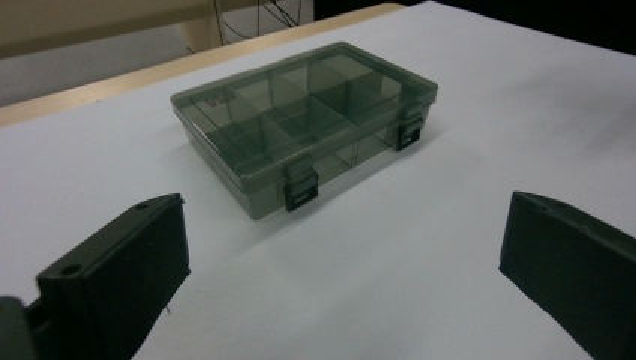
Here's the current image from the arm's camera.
Prompt: Say the depth of the surface at (48, 32).
Response: about 124.4 cm

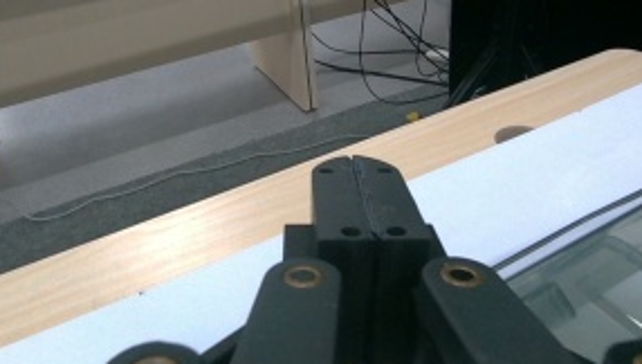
Prompt: Say the depth of the surface at (77, 140).
Response: about 180.0 cm

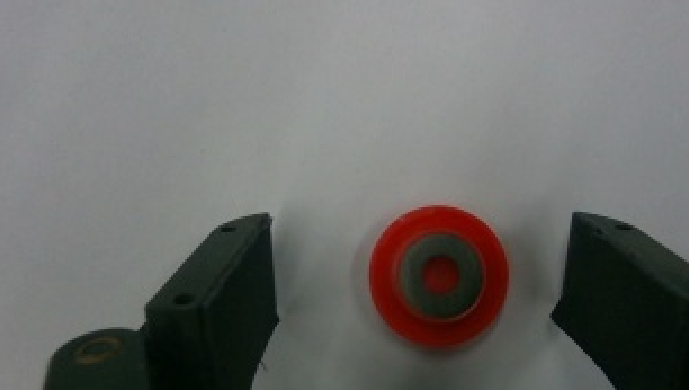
Prompt: Say the depth of the surface at (392, 167).
Response: about 10.7 cm

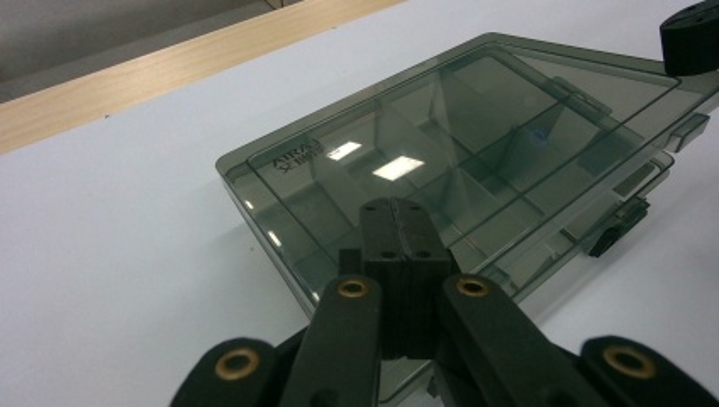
Prompt: Say the depth of the surface at (674, 302).
Response: about 18.5 cm

